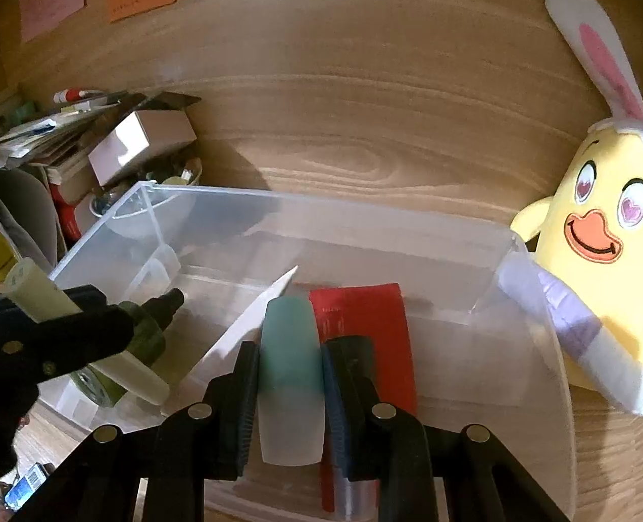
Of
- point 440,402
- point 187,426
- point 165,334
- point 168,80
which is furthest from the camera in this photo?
point 168,80

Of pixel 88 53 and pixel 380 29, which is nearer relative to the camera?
pixel 380 29

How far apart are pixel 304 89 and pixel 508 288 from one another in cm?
20.3

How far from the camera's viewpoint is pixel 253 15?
0.592ft

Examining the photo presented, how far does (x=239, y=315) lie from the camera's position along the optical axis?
20.5 centimetres

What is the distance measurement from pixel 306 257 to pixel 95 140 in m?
0.193

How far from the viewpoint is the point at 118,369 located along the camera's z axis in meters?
0.105

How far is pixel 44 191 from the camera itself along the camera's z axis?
0.624ft

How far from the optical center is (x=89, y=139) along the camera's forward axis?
7.13 inches

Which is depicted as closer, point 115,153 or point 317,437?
point 317,437

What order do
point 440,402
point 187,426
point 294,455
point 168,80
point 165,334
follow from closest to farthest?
point 187,426 → point 294,455 → point 440,402 → point 165,334 → point 168,80

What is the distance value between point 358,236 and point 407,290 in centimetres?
5.5

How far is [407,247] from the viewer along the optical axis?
18.6 cm

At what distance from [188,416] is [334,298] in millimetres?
120

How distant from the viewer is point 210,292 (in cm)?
21.9

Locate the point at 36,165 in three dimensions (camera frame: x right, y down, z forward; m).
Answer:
(-0.237, -0.087, 0.172)

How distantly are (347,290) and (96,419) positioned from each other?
0.177 meters

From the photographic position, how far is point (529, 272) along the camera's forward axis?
14.6cm

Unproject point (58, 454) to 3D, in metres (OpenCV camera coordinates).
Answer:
(-0.160, 0.120, 0.112)

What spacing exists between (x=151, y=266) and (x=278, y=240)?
0.100m

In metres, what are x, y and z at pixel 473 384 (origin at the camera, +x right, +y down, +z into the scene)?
(0.098, 0.075, 0.169)

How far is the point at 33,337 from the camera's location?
2.31 inches

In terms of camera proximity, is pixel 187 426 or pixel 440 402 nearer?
pixel 187 426
